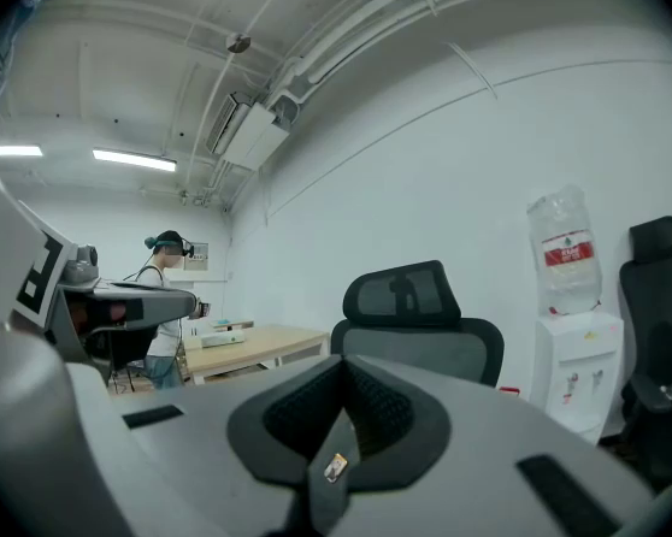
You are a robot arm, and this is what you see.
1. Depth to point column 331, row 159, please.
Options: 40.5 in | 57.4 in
57.4 in
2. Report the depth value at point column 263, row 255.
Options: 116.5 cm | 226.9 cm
226.9 cm
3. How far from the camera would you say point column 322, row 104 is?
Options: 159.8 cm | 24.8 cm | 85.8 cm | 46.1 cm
159.8 cm
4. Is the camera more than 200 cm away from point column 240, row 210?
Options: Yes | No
Yes
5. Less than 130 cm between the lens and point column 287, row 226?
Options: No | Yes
No
